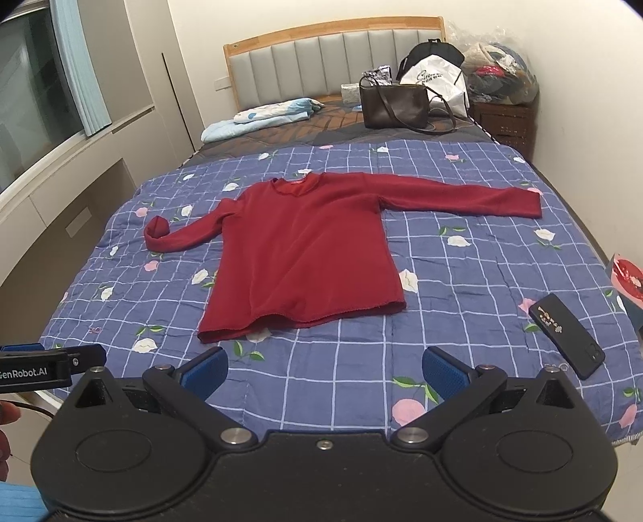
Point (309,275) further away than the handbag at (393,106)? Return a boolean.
false
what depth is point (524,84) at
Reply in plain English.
1.29 m.
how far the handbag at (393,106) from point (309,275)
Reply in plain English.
Just about 0.96 m.
